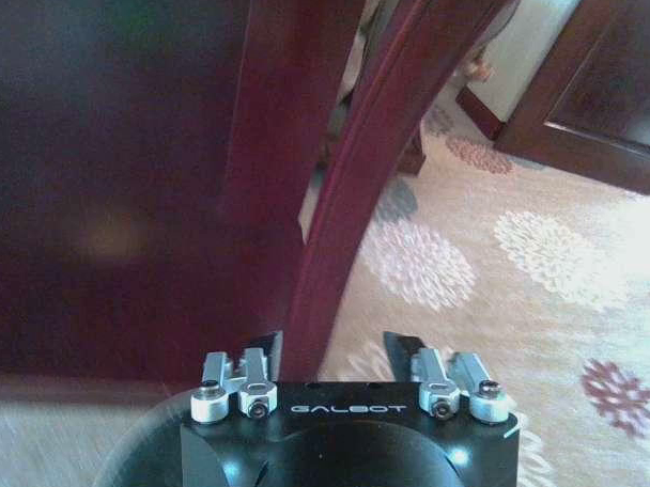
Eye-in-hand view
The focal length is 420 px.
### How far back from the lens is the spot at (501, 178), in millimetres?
1686

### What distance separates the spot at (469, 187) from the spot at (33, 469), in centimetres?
146.2

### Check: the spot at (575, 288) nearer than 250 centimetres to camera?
yep

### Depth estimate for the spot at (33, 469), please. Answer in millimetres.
573

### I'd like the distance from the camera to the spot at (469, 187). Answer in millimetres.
1556

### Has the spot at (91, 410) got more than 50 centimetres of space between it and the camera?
yep

